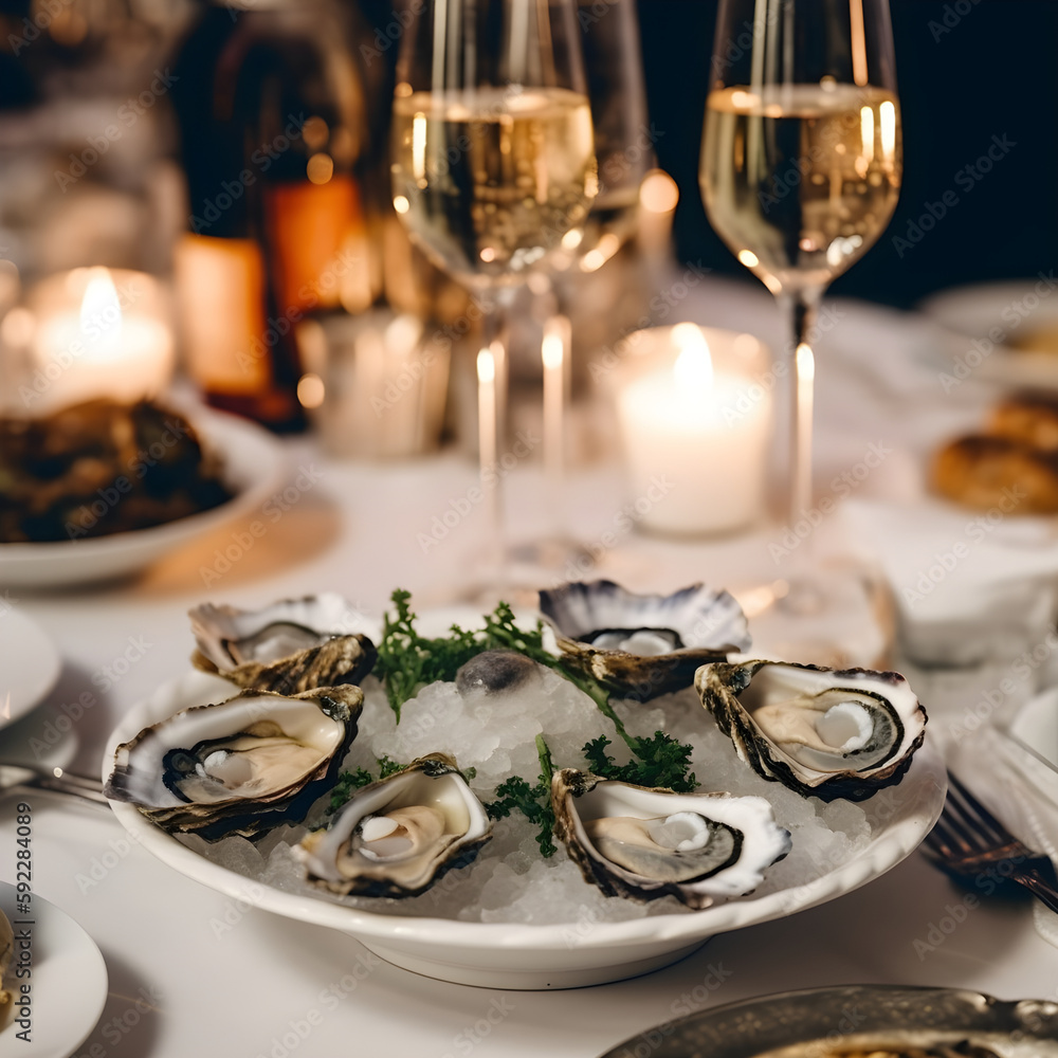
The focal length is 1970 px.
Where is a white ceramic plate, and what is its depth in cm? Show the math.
Pixel: (535, 945)
Endpoints: (123, 824), (897, 862)
Size in the image = sqrt((897 - 123)**2 + (862 - 824)**2) = 775 px
Actual size ~ 23.6 cm
Distance = focal length * actual size / size in the image = 1970 * 23.6 / 775 = 60.0 cm
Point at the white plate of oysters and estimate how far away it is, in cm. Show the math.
Pixel: (491, 790)
Endpoints: (110, 771), (942, 790)
Size in the image = sqrt((942 - 110)**2 + (790 - 771)**2) = 832 px
Actual size ~ 26.5 cm
Distance = focal length * actual size / size in the image = 1970 * 26.5 / 832 = 62.7 cm
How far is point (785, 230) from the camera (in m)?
0.88
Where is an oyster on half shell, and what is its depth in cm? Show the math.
Pixel: (237, 761)
Endpoints: (108, 797), (356, 727)
Size in the image = sqrt((356 - 108)**2 + (797 - 727)**2) = 258 px
Actual size ~ 8.2 cm
Distance = focal length * actual size / size in the image = 1970 * 8.2 / 258 = 62.6 cm
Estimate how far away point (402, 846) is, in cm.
59.2
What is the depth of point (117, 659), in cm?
90.3
